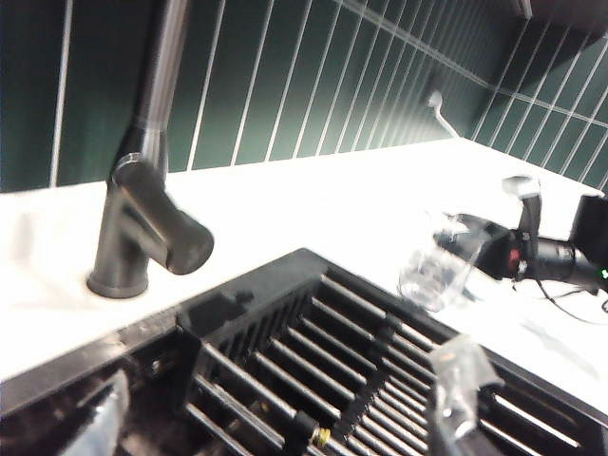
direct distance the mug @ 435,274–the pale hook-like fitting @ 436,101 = 78 centimeters.
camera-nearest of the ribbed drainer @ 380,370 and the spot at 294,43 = The ribbed drainer @ 380,370.
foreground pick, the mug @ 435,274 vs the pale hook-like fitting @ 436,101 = The mug.
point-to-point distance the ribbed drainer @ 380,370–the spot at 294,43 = 41 centimeters.
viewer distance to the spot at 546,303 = 64 centimeters.
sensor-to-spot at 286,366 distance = 44 centimeters.
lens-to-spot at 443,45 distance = 106 centimeters.
